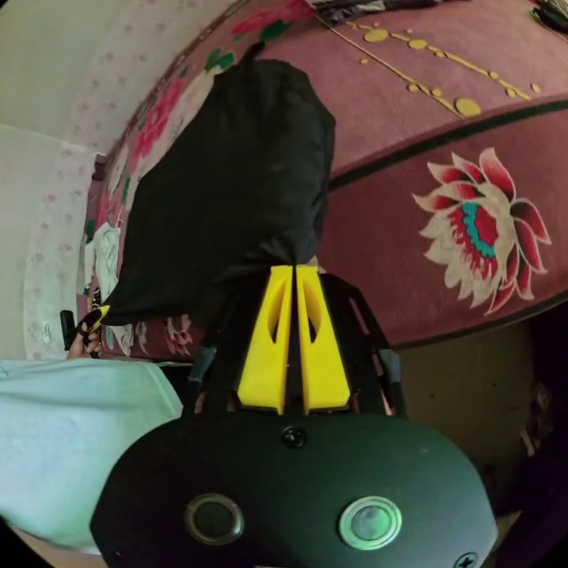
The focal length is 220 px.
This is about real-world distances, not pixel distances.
Query: How far does point (321, 365) sit from point (139, 334)?
Result: 66.3 cm
Query: What's the camera depth reading for point (102, 340)?
Result: 97.2 cm
Query: Is point (448, 131) located more distant from the camera compared to point (139, 334)? (yes/no)
Result: No
Query: closer to camera: point (321, 365) or point (391, 316)?
Result: Point (321, 365)
Query: Give me the range from the camera to point (375, 139).
Result: 20.5 cm
Query: depth from camera for point (424, 333)
Result: 18.6 cm
Query: What distance separates point (448, 131) from point (391, 316)?
Result: 21.0 cm
